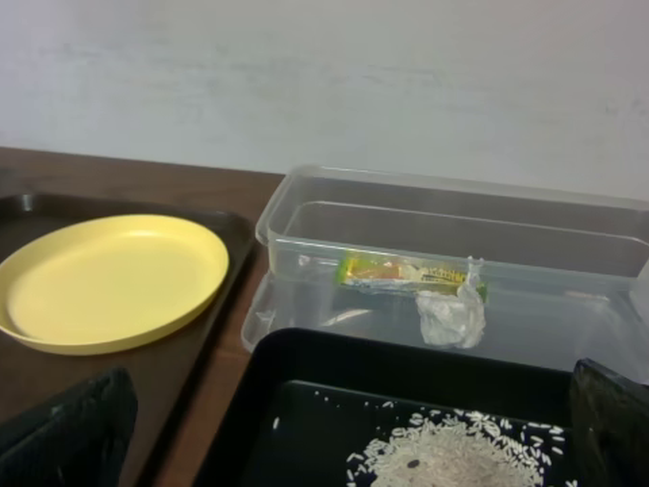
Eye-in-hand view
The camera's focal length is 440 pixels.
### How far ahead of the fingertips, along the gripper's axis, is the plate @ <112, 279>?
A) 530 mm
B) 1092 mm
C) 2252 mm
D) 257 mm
D) 257 mm

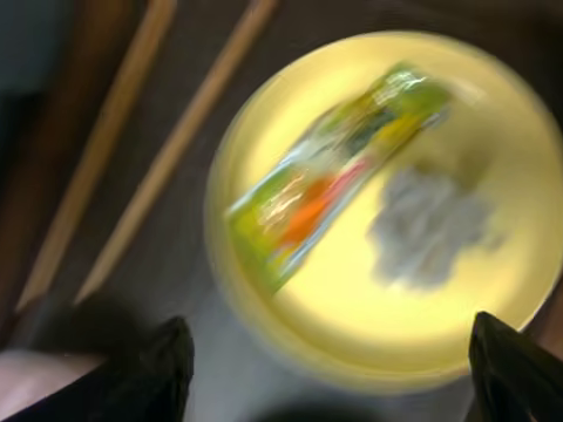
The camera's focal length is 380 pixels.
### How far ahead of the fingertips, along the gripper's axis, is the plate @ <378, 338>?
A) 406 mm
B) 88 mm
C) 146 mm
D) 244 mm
B) 88 mm

